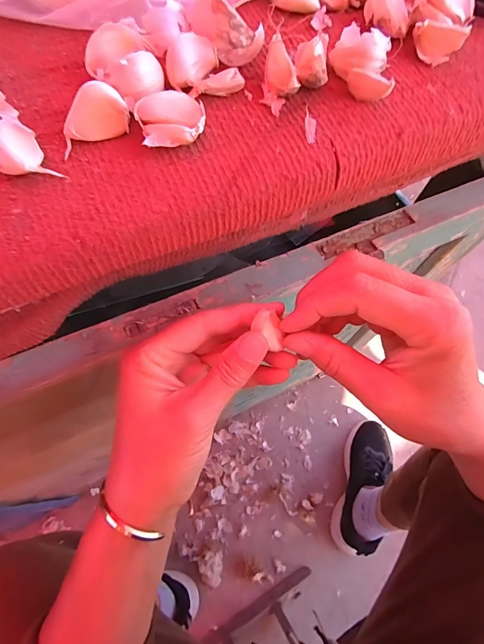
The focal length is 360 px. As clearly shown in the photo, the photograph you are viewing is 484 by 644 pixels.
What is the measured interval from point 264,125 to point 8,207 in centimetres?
12.9

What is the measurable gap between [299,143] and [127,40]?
10.2 cm

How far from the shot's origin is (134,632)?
0.775 feet

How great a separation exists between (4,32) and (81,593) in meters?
0.325

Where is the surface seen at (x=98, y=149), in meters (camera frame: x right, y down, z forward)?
(-0.070, -0.084, 0.174)

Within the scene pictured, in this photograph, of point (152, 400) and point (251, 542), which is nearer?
point (152, 400)

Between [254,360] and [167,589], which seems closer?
[254,360]

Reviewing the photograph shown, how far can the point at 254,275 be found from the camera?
28.0cm

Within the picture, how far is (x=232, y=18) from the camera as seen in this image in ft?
0.623

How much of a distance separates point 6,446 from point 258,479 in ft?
1.925

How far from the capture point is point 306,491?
2.613ft

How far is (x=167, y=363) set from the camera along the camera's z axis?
21.2 cm

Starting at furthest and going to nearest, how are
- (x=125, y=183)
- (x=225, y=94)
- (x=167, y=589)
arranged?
(x=167, y=589)
(x=225, y=94)
(x=125, y=183)

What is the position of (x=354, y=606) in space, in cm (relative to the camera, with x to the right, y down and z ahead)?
(22.6, 57.2, 71.9)

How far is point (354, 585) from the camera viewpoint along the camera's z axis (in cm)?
72.9

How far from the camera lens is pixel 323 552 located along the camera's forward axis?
74.7 cm

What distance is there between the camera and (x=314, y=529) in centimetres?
76.0

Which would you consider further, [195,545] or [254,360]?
[195,545]

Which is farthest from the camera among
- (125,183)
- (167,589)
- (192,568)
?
(192,568)

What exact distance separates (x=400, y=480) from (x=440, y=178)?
1.423 ft

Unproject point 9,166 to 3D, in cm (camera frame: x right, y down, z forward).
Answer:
(-10.2, -6.8, 15.6)

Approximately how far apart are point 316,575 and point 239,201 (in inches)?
32.35

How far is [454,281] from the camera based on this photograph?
100.7cm
